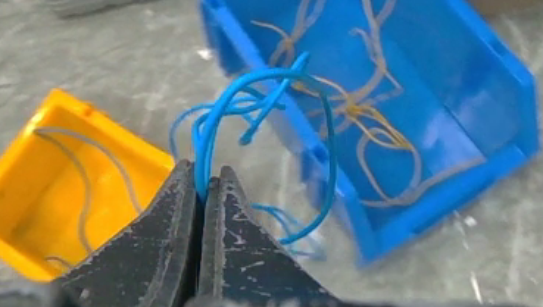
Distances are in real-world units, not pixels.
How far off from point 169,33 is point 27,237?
21.3 cm

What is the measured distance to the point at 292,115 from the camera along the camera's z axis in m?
0.41

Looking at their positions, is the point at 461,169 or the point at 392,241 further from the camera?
the point at 461,169

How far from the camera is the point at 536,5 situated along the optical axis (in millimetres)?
565

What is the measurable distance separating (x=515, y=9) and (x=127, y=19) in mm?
347

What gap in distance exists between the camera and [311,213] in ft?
1.67

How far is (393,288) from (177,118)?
0.22m

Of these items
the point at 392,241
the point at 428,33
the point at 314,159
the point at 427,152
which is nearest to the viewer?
the point at 314,159

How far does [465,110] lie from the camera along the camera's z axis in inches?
19.84

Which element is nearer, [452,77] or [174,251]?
[174,251]

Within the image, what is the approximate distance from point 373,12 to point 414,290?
23.2 centimetres

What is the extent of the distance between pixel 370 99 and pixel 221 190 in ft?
1.39

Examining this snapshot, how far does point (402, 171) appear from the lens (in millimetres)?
514

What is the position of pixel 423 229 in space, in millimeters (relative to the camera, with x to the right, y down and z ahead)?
(107, 53, 464)

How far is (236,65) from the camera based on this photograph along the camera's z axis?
0.52 m

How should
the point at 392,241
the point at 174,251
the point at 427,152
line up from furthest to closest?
the point at 427,152 → the point at 392,241 → the point at 174,251

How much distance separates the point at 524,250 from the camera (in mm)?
497

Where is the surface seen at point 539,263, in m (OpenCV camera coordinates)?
(0.200, 0.081, 0.493)

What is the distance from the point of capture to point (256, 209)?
51.1cm

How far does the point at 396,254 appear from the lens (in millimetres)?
497

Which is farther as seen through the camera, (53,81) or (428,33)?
(53,81)

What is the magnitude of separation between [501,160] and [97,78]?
1.099 feet

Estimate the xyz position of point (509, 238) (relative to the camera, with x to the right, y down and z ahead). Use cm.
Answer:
(18.1, 6.4, 50.0)
